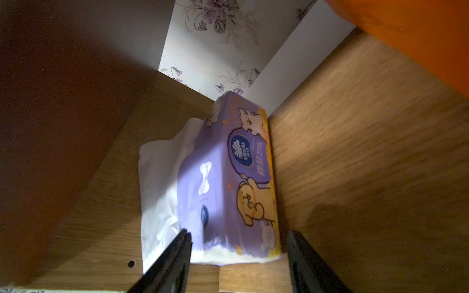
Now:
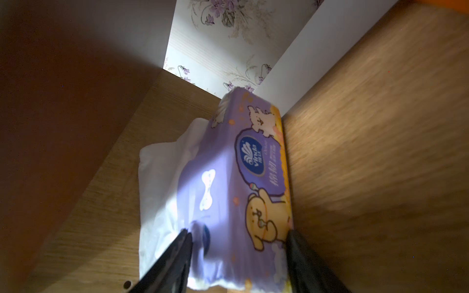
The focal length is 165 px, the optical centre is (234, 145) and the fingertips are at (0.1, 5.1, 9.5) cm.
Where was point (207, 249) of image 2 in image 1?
[206, 224]
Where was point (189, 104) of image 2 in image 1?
[184, 105]
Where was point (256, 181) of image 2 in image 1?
[245, 172]
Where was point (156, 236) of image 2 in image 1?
[157, 221]
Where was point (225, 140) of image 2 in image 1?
[219, 137]
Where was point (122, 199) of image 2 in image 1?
[124, 190]
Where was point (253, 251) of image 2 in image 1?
[244, 226]
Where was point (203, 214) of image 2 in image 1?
[202, 197]
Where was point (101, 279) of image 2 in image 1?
[107, 259]
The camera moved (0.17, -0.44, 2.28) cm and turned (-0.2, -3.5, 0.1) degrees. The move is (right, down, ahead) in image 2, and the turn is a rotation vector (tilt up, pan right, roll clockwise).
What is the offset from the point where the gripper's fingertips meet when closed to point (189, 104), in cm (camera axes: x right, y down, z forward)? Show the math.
In image 1: (184, 105)
Lens distortion: small
With the camera's turn undone = (184, 105) rotated by (0.2, 3.5, -0.1) degrees = (195, 105)
Shift in x = 195 - 189 = 6 px, too small to triangulate
Depth by eye: about 25.1 cm
Right of the camera: about -6.9 cm
Down from the camera: about -5.8 cm
Offset = (right, down, depth) - fingertips = (-6.9, -5.8, 25.1) - (0.1, 5.1, 9.5) = (-7.0, -10.9, 15.6) cm
Would the fingertips close on that exact spot? no
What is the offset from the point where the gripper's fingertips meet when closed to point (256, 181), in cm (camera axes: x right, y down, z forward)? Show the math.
In image 1: (245, 172)
Lens distortion: small, but non-square pixels can throw off triangulation
Depth by eye: about 9.8 cm
Right of the camera = (x - centre x) * depth / focal length = (256 - 234) * 9.8 / 165 = 1.3 cm
Down from the camera = (y - centre y) * depth / focal length = (181 - 145) * 9.8 / 165 = 2.1 cm
Offset = (right, down, depth) - fingertips = (1.3, 2.1, 9.8) - (0.1, 5.1, 9.5) = (1.2, -3.0, 0.3) cm
Would the fingertips close on that exact spot? no
